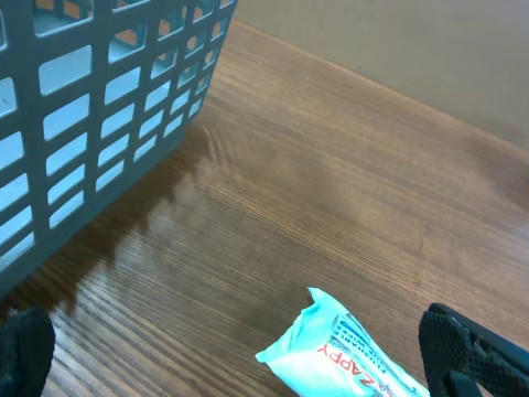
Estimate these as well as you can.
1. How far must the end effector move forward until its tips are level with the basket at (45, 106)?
6.7 cm
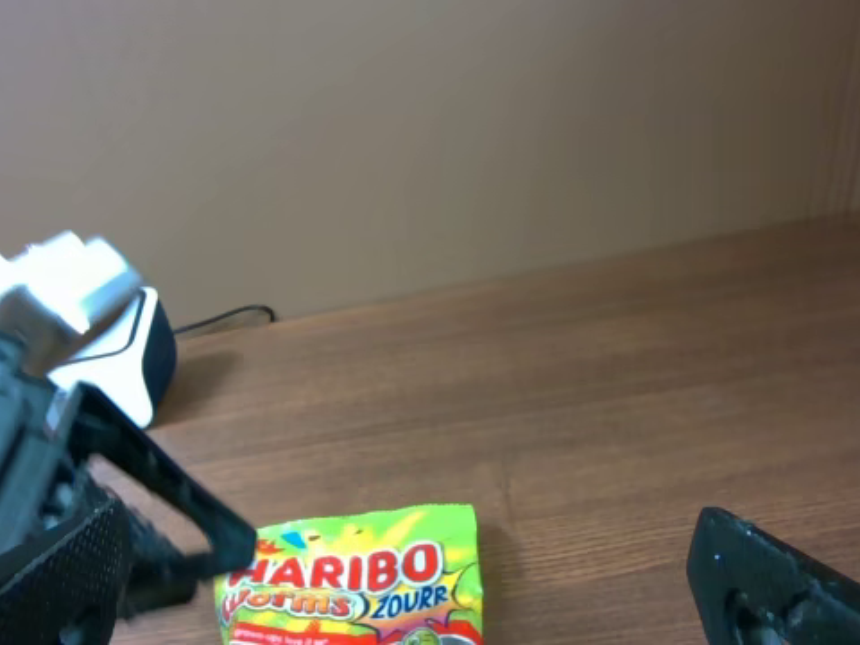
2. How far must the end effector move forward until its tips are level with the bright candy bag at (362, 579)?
13.1 cm
